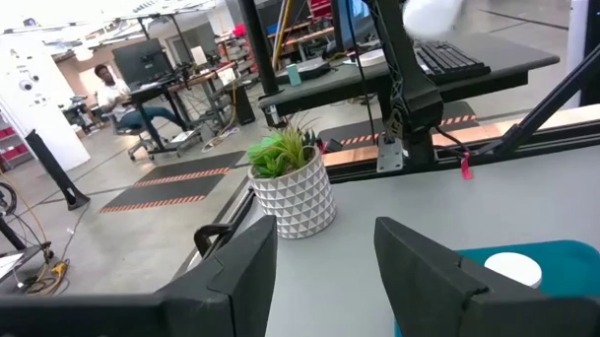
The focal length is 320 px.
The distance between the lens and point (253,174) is 0.53 m.
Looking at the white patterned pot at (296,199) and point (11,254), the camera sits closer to the white patterned pot at (296,199).
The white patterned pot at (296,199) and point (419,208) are 0.20 m apart.
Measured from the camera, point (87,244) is 2.61 m away.
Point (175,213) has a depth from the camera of 2.64 m.
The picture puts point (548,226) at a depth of 0.41 m.
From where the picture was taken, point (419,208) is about 0.51 m away.
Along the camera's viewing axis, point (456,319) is 0.06 m out.
